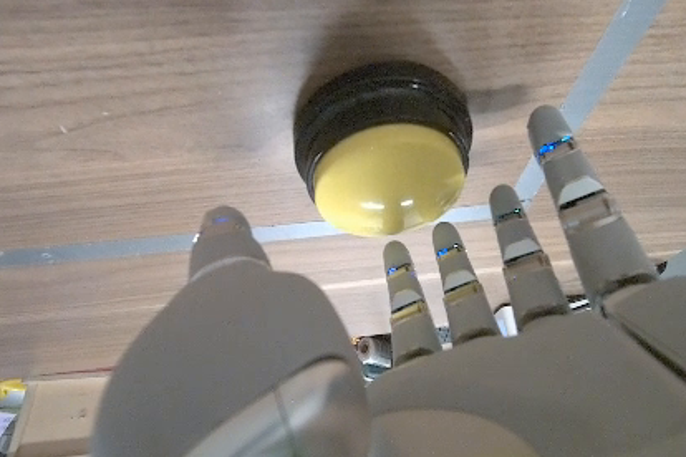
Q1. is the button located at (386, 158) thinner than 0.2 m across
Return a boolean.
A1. true

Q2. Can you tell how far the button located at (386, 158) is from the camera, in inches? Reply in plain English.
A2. In this image, the depth of the button located at (386, 158) is roughly 5.9 in.

